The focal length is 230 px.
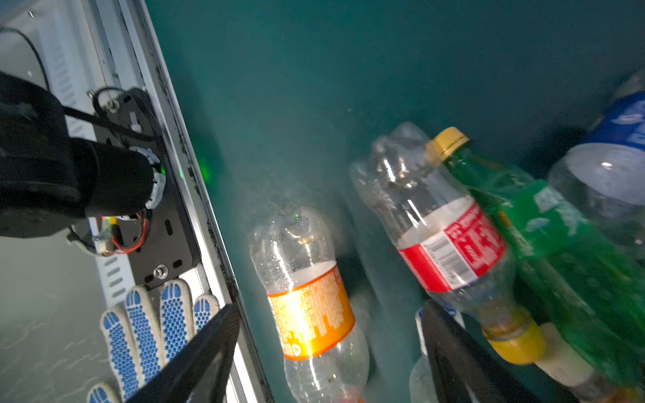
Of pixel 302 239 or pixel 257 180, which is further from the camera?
pixel 257 180

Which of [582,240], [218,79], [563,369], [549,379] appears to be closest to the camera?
[582,240]

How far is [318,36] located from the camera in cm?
22.6

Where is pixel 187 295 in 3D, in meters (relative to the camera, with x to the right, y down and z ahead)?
(-0.124, 0.093, 0.206)

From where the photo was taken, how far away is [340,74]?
8.60 inches

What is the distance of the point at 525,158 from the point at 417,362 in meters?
0.18

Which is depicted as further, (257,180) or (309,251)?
(257,180)

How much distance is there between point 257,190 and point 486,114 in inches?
8.45

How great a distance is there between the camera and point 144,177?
0.20m

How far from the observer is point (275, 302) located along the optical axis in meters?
0.15

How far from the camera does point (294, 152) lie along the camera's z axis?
0.721 feet

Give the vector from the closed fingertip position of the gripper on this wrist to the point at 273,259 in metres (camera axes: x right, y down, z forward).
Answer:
(-0.033, -0.004, 0.059)

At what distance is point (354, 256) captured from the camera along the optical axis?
0.20 meters

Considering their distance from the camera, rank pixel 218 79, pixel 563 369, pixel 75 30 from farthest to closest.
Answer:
pixel 75 30 > pixel 218 79 > pixel 563 369

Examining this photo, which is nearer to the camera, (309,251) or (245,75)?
(309,251)

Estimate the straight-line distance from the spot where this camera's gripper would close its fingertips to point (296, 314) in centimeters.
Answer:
5.8

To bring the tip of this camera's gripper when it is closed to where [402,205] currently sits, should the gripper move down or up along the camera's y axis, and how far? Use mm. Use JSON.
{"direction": "up", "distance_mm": 40}

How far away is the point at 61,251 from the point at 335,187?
1.027ft

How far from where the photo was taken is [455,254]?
0.13m

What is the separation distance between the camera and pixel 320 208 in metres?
0.21

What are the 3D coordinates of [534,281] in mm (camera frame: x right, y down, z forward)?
(124, 52, 134)

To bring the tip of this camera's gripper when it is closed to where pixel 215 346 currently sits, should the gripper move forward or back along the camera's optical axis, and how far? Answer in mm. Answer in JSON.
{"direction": "back", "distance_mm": 19}

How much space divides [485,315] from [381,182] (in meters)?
0.10

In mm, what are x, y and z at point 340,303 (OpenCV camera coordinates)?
(12, 75, 155)

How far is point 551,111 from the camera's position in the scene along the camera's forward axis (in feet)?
0.61

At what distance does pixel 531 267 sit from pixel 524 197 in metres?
0.04
